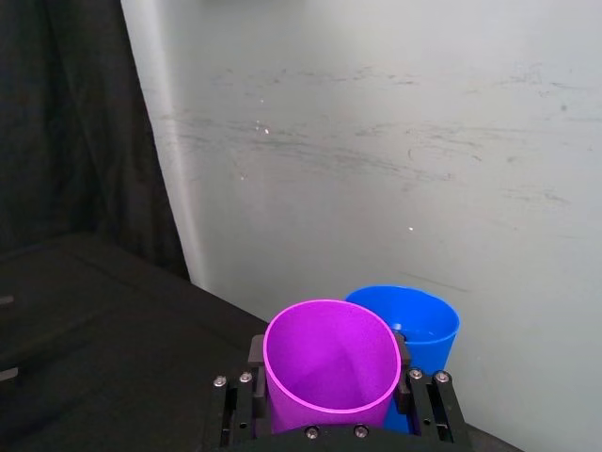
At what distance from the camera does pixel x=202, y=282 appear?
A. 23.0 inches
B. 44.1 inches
B
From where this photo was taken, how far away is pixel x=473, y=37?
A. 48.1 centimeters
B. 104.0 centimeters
A
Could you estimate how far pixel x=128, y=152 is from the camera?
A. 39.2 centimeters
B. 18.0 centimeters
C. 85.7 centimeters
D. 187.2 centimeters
C
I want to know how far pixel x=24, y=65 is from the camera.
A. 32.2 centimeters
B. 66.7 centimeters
B
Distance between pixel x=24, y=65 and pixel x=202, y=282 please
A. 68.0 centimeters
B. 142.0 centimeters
A
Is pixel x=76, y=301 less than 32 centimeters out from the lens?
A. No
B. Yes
A
